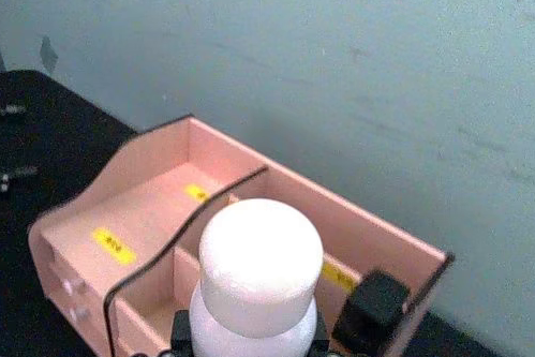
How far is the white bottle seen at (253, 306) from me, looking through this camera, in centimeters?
~10.5 centimeters
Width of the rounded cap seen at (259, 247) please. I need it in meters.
~0.031 meters
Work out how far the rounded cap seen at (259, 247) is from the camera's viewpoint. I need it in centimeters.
~10.8 centimeters
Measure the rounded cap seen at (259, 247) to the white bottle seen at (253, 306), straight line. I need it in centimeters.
~1.5 centimeters
